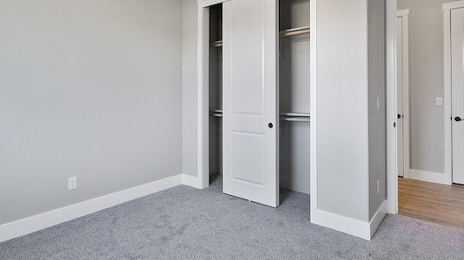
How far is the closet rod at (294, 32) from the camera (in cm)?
307.4
